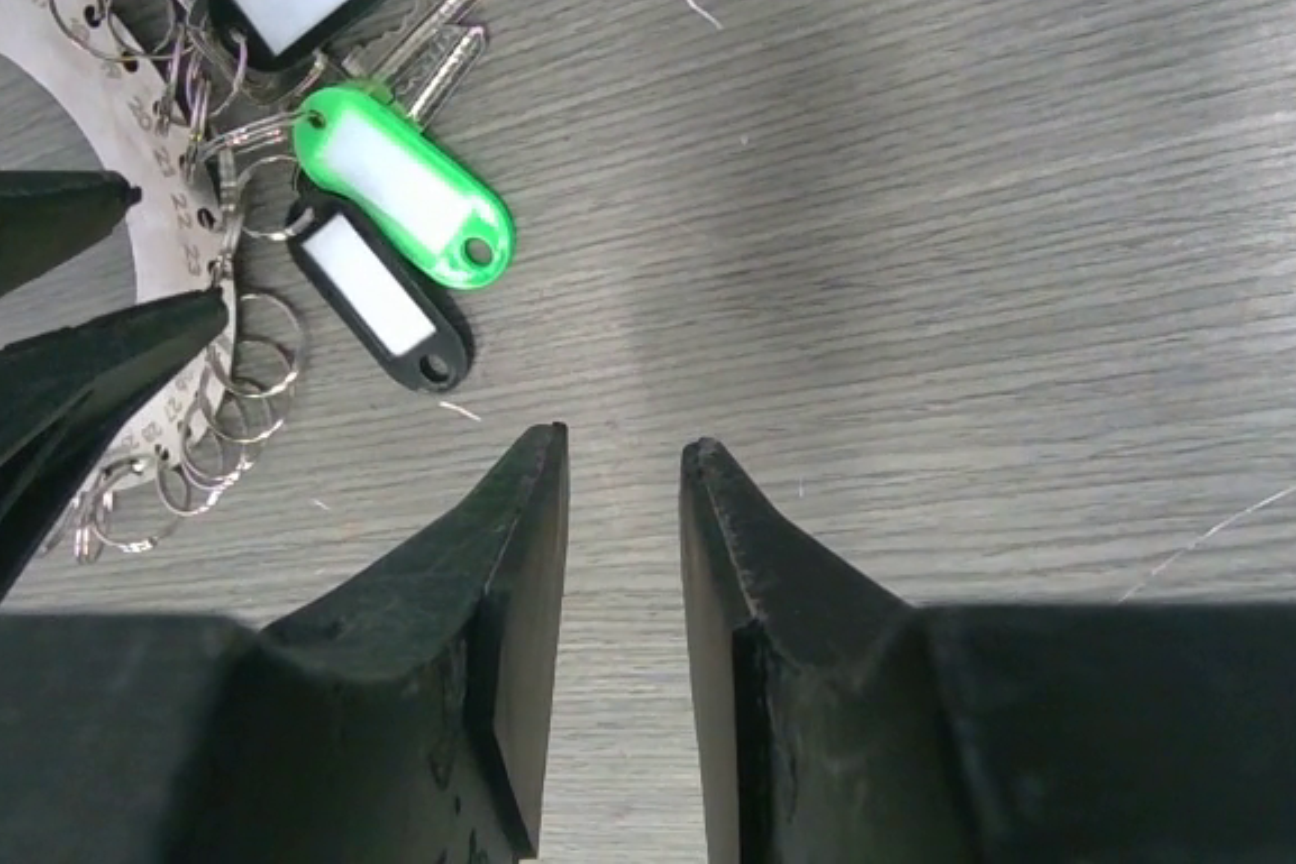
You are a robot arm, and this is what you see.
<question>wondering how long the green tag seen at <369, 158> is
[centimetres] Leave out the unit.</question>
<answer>4.9</answer>
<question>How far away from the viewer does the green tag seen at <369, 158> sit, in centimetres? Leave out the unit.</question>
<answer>18.3</answer>
